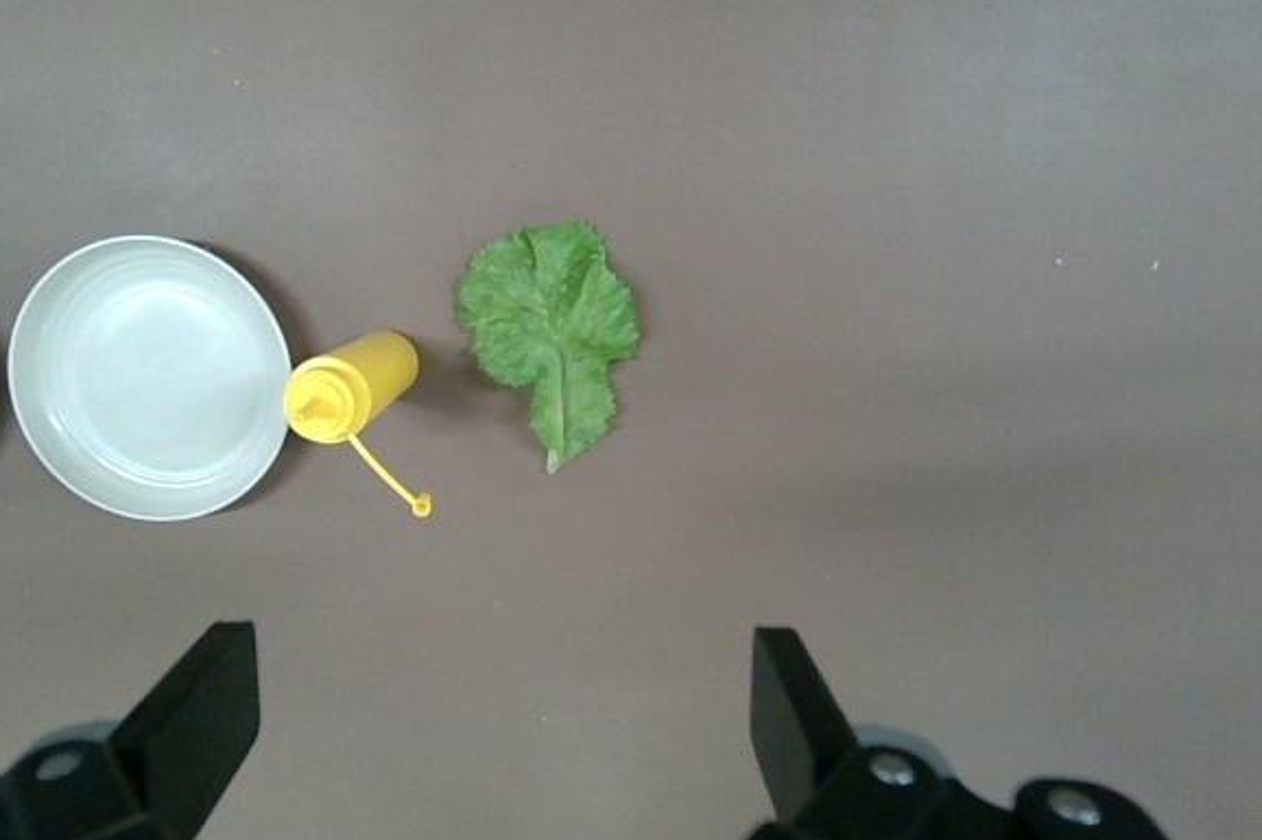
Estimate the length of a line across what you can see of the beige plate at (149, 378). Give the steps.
Actual size ≈ 20.0 cm
Opposite edges: (138, 518), (158, 235)
Size in pixels = √((158 − 138)² + (518 − 235)²) = 284 px
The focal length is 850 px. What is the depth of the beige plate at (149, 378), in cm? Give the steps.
Depth = focal length × actual size / size in pixels = 850 × 20.0 / 284 = 59.9 cm
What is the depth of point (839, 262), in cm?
57.4
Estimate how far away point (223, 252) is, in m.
0.586
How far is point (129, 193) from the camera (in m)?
0.582
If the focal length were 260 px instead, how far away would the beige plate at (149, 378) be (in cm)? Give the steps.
Depth = focal length × actual size / size in pixels = 260 × 20.0 / 284 = 18.3 cm
